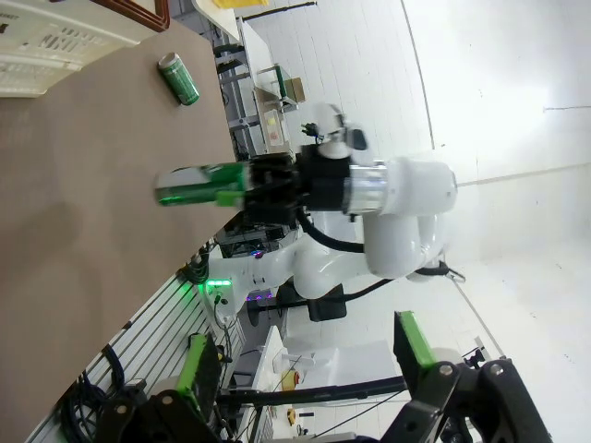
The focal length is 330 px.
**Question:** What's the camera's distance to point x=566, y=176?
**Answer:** Around 160.2 inches

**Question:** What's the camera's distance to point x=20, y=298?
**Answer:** Around 10.7 inches

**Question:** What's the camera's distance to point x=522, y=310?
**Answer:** Around 132.7 inches

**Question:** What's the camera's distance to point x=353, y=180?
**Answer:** Around 17.3 inches

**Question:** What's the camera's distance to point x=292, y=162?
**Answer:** Around 18.5 inches

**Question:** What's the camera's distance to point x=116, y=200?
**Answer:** Around 19.0 inches

